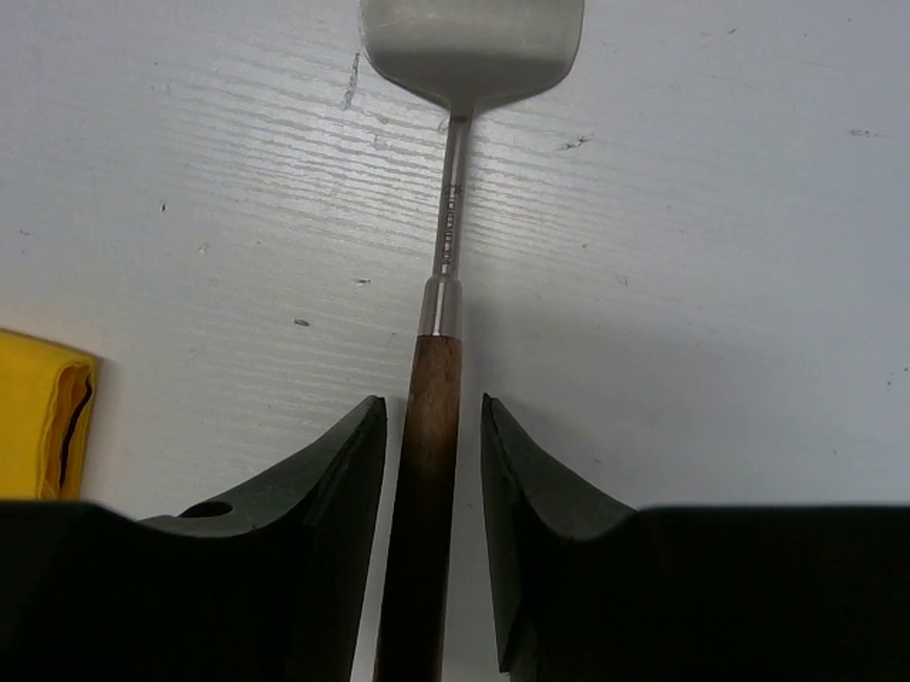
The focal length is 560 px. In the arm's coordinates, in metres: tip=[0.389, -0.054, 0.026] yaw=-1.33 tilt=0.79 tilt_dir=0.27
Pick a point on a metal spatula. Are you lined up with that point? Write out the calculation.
Metal spatula: pixel (427, 426)
Going straight down, the gripper lands at: (431, 411)
Offset right in the image ≈ 0.000 m
Offset up in the image ≈ -0.001 m
Image right, in the arm's axes = (cos(yaw), sin(yaw)) = (cos(-1.33), sin(-1.33)) = (0.238, -0.971)
Image up, in the arm's axes = (-sin(yaw), cos(yaw)) = (0.971, 0.238)
Move = offset right × image right + offset up × image up = 0.000 × (0.238, -0.971) + (-0.001) × (0.971, 0.238) = (-0.001, 0.000) m
Target = tip + move = (0.389, -0.054) + (-0.001, 0.000) = (0.388, -0.054) m
Distance to move = √((-0.001)² + 0.000²) = 0.001 m
Lined up (within 0.02 m)? 0.001 < 0.02, so yes
